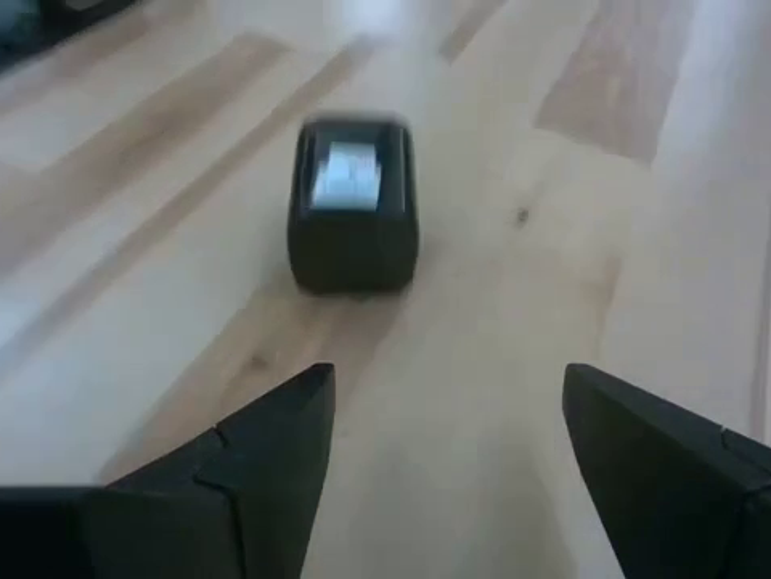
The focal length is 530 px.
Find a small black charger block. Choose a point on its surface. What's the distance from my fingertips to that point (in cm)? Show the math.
Where the fingertips would meet: at (454, 383), depth ≈ 10.9 cm
Small black charger block: at (352, 203), depth ≈ 12.3 cm
Ahead = object depth - fingertip depth = 12.3 - 10.9 = 1.4 cm
Right of the fingertips ≈ -2.2 cm
Down from the fingertips ≈ -4.0 cm
Straight-line distance = √(ahead² + right² + down²) = √(1.4² + (-2.2)² + (-4.0)²) = 4.8 cm
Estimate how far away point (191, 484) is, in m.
0.059
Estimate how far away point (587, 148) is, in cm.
19.4
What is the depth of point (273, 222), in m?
0.160
